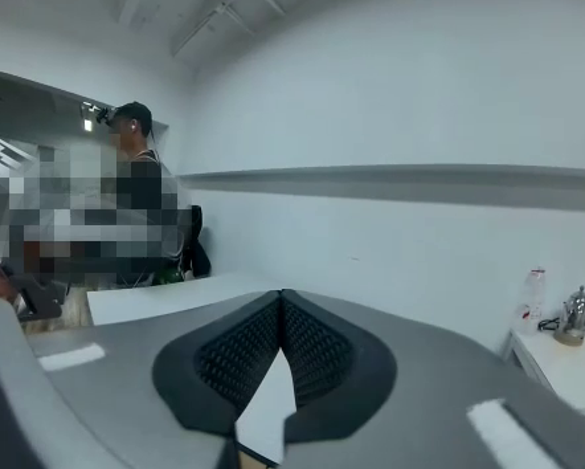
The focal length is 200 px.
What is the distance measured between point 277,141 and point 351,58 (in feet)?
2.226

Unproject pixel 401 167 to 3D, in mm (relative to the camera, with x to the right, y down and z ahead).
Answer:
(503, -289, 814)

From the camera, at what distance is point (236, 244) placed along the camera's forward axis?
1.604 m

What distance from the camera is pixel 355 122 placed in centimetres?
87.9

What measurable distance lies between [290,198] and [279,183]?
14.0cm

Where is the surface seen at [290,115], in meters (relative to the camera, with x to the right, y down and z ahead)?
(-0.010, -0.737, 1.107)

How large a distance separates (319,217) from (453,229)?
0.692 m

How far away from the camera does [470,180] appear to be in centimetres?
70.6

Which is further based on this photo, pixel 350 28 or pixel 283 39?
pixel 283 39

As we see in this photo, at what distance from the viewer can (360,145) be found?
87.3 cm

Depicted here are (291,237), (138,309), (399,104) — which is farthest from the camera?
(291,237)

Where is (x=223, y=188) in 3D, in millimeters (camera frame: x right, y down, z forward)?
(-626, -397, 1697)

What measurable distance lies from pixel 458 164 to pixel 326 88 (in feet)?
2.667

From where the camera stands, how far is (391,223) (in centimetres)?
93.7

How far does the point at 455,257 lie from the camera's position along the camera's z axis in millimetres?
769

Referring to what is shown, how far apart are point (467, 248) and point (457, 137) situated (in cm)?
48.2

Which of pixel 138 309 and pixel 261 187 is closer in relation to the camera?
pixel 138 309

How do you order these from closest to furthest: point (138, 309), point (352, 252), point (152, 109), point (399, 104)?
point (138, 309) < point (399, 104) < point (352, 252) < point (152, 109)

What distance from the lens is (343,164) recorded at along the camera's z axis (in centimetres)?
93.1

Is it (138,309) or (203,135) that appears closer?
(138,309)

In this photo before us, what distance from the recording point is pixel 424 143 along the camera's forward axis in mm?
707

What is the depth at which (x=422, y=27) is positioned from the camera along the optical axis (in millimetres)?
588

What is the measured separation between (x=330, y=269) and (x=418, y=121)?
34.52 inches
